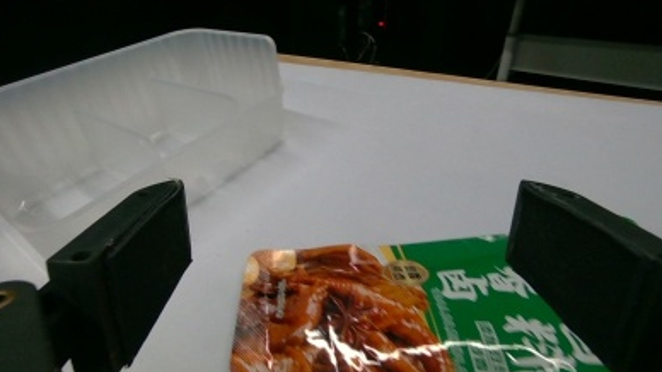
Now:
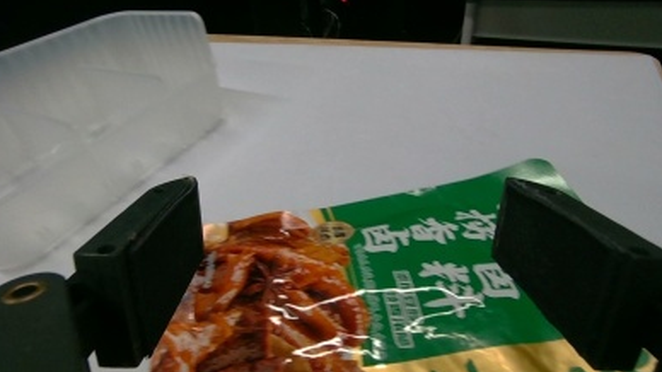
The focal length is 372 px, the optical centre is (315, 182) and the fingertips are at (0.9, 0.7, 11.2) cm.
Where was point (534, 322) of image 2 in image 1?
out of view
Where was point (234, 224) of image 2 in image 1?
[303, 253]
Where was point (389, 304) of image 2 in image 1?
[475, 357]
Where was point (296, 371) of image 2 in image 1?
out of view
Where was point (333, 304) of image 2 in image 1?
[415, 351]
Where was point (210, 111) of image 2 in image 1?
[273, 133]
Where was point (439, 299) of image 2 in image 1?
[527, 358]
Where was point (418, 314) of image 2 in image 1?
[506, 371]
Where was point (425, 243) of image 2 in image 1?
[506, 294]
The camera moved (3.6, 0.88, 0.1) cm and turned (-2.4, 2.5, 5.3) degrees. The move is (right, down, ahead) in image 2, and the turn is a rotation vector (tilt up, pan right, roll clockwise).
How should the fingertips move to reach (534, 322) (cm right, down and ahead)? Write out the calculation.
Match in image 1: out of view, so can't triangulate
Depth ≈ 15.7 cm
Right of the camera ≈ 9.4 cm
Down from the camera ≈ 6.0 cm
Offset = (right, down, depth) − fingertips = (9.4, 6.0, 15.7) − (0.9, 0.7, 11.2) = (8.5, 5.3, 4.5) cm
If I closed now, would that point be between the fingertips? no
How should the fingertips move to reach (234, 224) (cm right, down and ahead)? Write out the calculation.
Match in image 1: (303, 253)
Lens distortion: small
With the camera's turn undone = (303, 253) rotated by (2.4, -2.5, -5.3) degrees = (293, 239)
Shift in x = 293 − 234 = 59 px
Pixels from centre = 293 − 315 = -22 px
Depth = (focal length × move right − pixels from centre × move ahead) / shift = (372 × 3.6 − (-22) × 0.1) / 59 = (1339.2 − (-2.2)) / 59 = 1341.4 / 59 = 22.7 cm
Right of the camera = (x − centre x) × depth / focal length = (234 − 315) × 22.7 / 372 = -4.9 cm
Down from the camera = (y − centre y) × depth / focal length = (224 − 182) × 22.7 / 372 = 2.6 cm
Offset = (right, down, depth) − fingertips = (-4.9, 2.6, 22.7) − (0.9, 0.7, 11.2) = (-5.8, 1.9, 11.5) cm
If I closed now, would that point be between the fingertips? no
